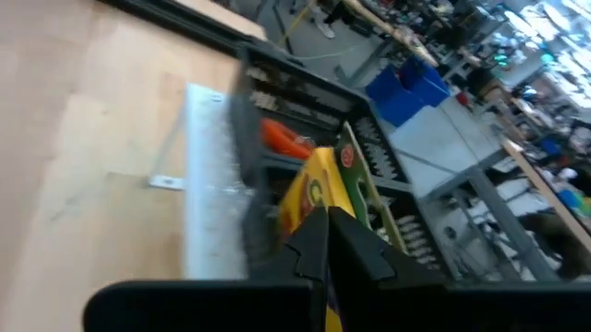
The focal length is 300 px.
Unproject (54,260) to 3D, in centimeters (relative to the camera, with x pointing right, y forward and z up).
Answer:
(-19.6, 23.8, -7.5)

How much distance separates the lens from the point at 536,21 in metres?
4.457

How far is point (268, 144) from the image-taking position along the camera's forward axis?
247mm

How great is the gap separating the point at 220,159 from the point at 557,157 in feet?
8.857

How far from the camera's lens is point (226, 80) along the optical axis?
518 mm

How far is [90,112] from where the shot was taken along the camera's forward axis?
13.07 inches

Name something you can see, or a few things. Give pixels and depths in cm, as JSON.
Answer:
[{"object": "yellow crayon box", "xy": [312, 195], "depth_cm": 13.1}]

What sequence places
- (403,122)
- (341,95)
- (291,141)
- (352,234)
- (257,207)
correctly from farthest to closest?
(403,122) > (341,95) > (291,141) > (257,207) > (352,234)

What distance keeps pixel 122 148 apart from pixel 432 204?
9.307 ft

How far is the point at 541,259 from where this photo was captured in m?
1.998

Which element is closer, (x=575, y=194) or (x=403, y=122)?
(x=575, y=194)

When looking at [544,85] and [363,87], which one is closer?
[363,87]

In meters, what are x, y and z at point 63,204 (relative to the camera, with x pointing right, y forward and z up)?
(-0.210, 0.265, -0.033)

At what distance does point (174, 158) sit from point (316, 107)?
0.188 meters

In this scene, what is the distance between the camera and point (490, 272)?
2.392 metres

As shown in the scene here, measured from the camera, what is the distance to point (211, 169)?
20.9cm

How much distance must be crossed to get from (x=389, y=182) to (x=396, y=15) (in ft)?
9.028

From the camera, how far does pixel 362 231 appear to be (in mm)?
82
